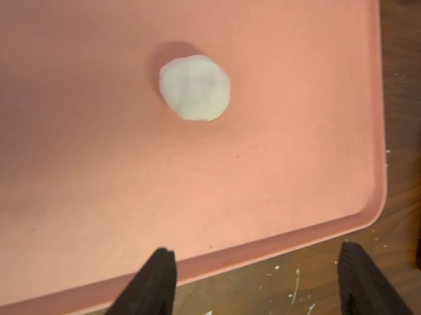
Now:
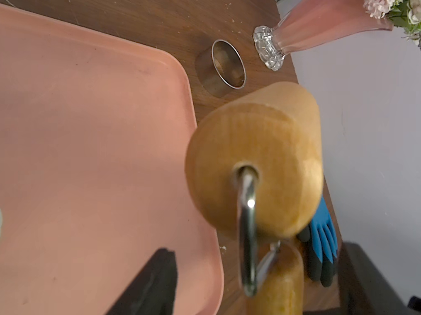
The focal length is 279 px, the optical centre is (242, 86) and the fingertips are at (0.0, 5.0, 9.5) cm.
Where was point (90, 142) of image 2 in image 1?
[285, 34]
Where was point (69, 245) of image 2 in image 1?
[268, 122]
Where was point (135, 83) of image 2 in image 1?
out of view
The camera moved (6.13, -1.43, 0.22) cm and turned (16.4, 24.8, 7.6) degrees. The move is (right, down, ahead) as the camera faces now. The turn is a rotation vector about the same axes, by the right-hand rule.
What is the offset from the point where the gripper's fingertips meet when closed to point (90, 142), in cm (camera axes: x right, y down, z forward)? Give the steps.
Match in image 1: (285, 34)
Lens distortion: small
With the camera's turn undone = (285, 34) rotated by (-16.4, -24.8, -7.6) degrees = (159, 118)
Disparity in x = 159 - 90 = 69 px
Pixels from centre = 159 - 242 = -83 px
Depth = (focal length * move right - pixels from centre * move ahead) / disparity = (279 * 6.13 - (-83) * 0.22) / 69 = (1710.27 - (-18.26)) / 69 = 1728.53 / 69 = 25.1 cm
Right of the camera ~ -13.8 cm
Down from the camera ~ 4.7 cm
From the fingertips = (right, down, depth) - fingertips = (-13.8, 4.7, 25.1) - (0.0, 5.0, 9.5) = (-13.8, -0.3, 15.6) cm
If I closed now, would that point be between the fingertips? no
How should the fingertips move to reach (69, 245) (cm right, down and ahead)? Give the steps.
Match in image 1: (268, 122)
Lens distortion: small
With the camera's turn undone = (268, 122) rotated by (-16.4, -24.8, -7.6) degrees = (151, 219)
Disparity in x = 151 - 69 = 82 px
Pixels from centre = 151 - 242 = -91 px
Depth = (focal length * move right - pixels from centre * move ahead) / disparity = (279 * 6.13 - (-91) * 0.22) / 82 = (1710.27 - (-20.02)) / 82 = 1730.29 / 82 = 21.1 cm
Right of the camera ~ -13.1 cm
Down from the camera ~ 11.3 cm
From the fingertips = (right, down, depth) - fingertips = (-13.1, 11.3, 21.1) - (0.0, 5.0, 9.5) = (-13.1, 6.3, 11.6) cm
If I closed now, would that point be between the fingertips? no
